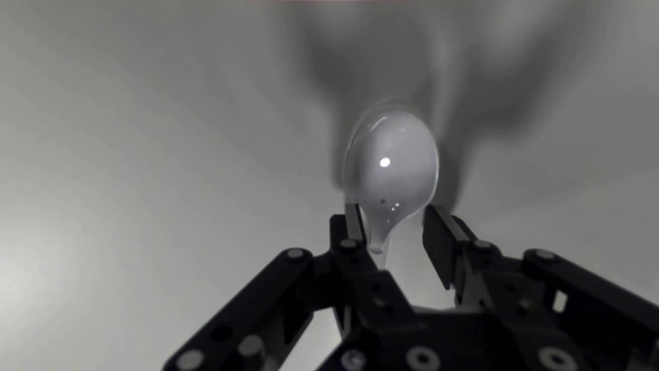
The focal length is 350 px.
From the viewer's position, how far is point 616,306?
93mm

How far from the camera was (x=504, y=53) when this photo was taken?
14.0cm

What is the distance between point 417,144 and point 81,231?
7.77 inches

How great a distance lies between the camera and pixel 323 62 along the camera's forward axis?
15.1cm

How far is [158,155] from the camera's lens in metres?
0.181

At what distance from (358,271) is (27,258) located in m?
0.231

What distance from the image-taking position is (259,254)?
19.5 centimetres

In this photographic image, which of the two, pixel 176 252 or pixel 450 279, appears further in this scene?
pixel 176 252

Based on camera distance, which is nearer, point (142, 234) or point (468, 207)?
point (468, 207)

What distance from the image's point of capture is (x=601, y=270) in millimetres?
167

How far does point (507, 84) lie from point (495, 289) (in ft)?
0.294

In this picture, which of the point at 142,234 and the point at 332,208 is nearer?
the point at 332,208

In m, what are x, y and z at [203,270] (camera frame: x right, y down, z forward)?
(-0.070, 0.050, 0.205)

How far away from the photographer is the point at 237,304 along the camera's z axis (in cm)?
9.5

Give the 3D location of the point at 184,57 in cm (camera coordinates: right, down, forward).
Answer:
(-6.3, -5.8, 16.0)

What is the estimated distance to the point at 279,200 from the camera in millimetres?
180

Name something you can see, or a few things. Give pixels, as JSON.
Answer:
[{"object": "clear plastic spoon", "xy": [397, 159]}]
